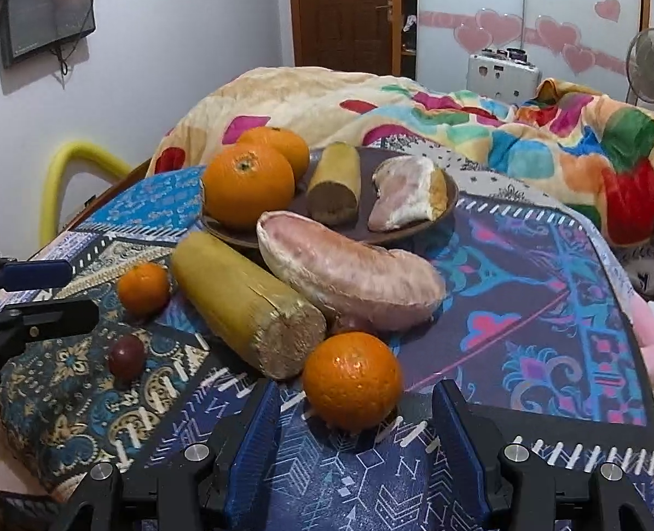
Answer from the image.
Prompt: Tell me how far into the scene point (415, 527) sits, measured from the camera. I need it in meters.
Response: 0.084 meters

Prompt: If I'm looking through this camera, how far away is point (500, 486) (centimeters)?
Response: 5.8 centimeters

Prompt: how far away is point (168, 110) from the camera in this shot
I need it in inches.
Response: 58.1 inches

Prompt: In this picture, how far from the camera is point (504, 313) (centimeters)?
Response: 16.2 centimeters

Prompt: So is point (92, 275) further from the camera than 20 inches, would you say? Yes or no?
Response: No

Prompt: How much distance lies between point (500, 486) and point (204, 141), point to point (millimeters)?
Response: 764 millimeters

